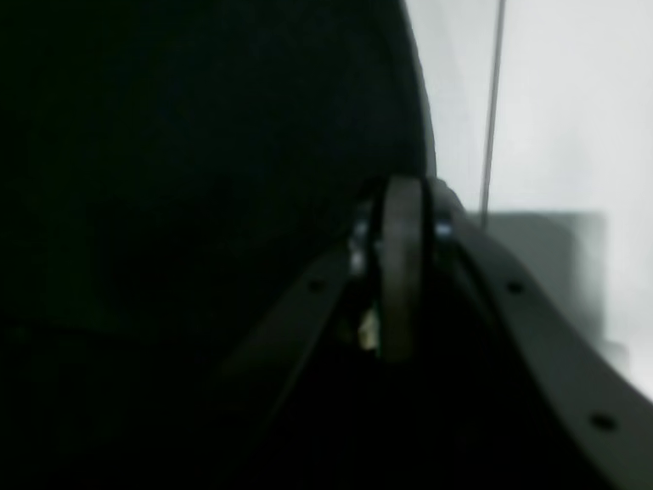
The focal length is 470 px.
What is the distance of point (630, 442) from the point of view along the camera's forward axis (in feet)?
0.15

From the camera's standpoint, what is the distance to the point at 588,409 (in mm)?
53

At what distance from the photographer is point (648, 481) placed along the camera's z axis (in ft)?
0.14

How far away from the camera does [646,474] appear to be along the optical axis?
43 mm
